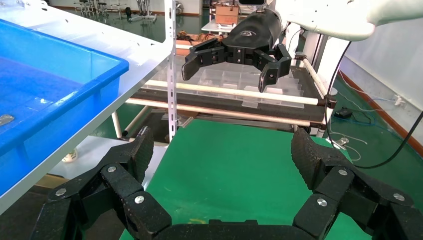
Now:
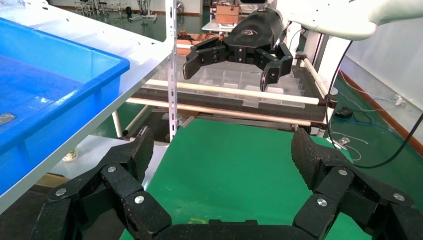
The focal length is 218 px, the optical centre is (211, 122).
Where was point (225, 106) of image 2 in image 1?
[225, 106]
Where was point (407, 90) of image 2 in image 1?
[406, 90]
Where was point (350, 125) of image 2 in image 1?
[350, 125]
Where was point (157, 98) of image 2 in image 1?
[157, 99]
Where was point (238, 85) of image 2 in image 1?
[237, 85]
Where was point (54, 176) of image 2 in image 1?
[54, 177]
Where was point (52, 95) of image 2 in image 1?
[52, 96]
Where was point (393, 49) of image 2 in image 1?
[392, 49]
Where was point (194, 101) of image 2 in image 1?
[193, 101]
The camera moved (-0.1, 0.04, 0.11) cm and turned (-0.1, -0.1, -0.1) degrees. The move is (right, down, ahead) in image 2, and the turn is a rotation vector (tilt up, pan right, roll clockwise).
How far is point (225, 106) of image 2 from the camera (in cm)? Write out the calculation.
Match in image 1: (225, 106)
Lens distortion: small
Without the rotation = (225, 106) rotated by (0.1, 0.1, 0.1) degrees = (225, 106)
Disparity in x = 225 − 225 = 0 px, too small to triangulate
Depth by eye ≈ 103.9 cm
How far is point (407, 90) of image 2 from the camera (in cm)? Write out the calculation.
Match in image 1: (406, 90)
Lens distortion: small
Without the rotation = (406, 90) rotated by (0.1, 0.1, 0.1) degrees = (407, 90)
Disparity in x = 407 − 407 = 0 px, too small to triangulate
Depth by eye ≈ 217.2 cm
